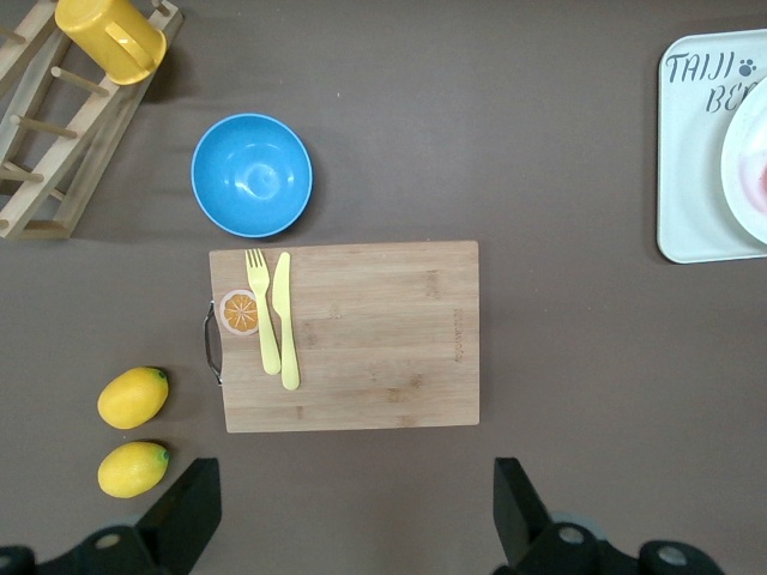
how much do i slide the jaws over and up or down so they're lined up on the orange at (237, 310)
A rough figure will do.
Left by 17 cm, then up by 0 cm

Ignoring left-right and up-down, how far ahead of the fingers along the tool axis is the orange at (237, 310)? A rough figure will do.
41 cm

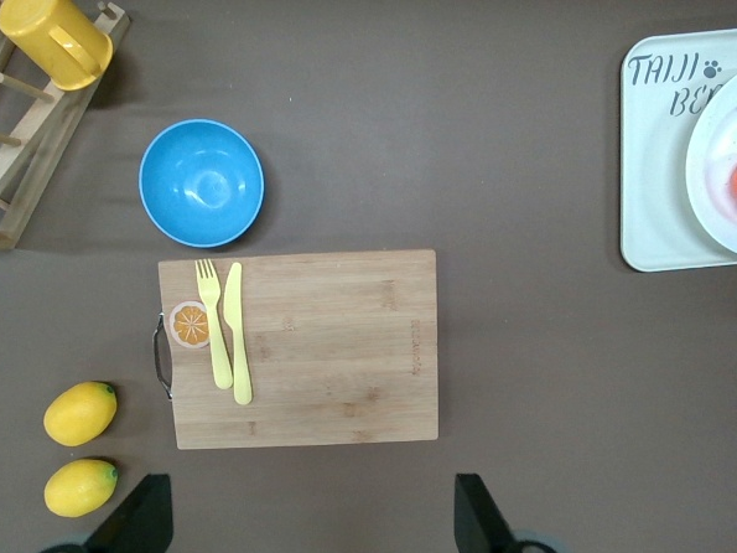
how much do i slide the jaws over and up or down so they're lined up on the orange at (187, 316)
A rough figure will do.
Left by 18 cm, then up by 1 cm

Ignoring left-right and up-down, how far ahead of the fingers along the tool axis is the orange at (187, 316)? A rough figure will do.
41 cm

